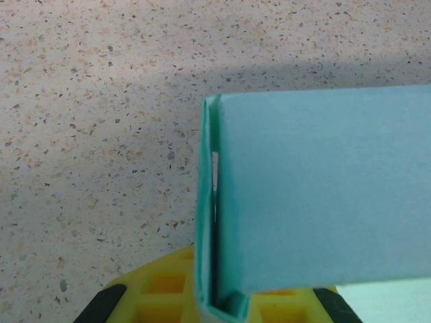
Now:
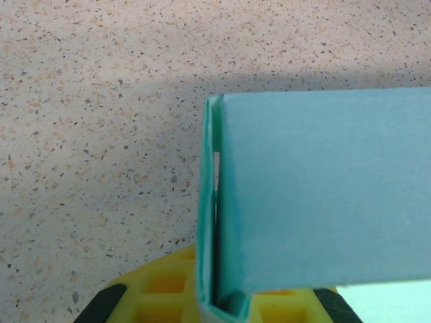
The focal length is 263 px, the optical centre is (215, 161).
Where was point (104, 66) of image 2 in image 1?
[92, 32]
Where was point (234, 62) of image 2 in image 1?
[237, 26]
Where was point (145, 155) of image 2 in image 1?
[139, 129]
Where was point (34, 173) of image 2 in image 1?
[15, 150]
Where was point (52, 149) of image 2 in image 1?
[35, 124]
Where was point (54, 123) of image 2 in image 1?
[37, 95]
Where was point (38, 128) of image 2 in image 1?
[19, 100]
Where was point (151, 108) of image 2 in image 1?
[145, 78]
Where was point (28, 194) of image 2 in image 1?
[9, 174]
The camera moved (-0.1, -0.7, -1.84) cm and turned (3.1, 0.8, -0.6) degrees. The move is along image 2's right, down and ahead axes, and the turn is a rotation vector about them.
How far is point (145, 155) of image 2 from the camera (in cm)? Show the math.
Match in image 1: (139, 129)
Lens distortion: small
Without the rotation = (139, 129) rotated by (-3.1, -0.8, 0.6) degrees = (136, 142)
Disparity in y = 142 - 155 = -13 px
Pixels from centre = 142 - 161 = -19 px
Depth = (focal length * move down - pixels from centre * move ahead) / disparity = (263 * (-0.7) - (-19) * (-1.84)) / (-13) = (-184.1 - 34.96) / (-13) = -219.06 / (-13) = 16.9 cm
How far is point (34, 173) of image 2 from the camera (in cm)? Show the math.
Match in image 1: (15, 150)
Lens distortion: small
Without the rotation = (15, 150) rotated by (-3.1, -0.8, 0.6) degrees = (9, 162)
Disparity in x = 9 - 34 = -25 px
Pixels from centre = 9 - 215 = -206 px
Depth = (focal length * move right - pixels from centre * move ahead) / disparity = (263 * (-0.1) - (-206) * (-1.84)) / (-25) = (-26.3 - 379.04) / (-25) = -405.34 / (-25) = 16.2 cm
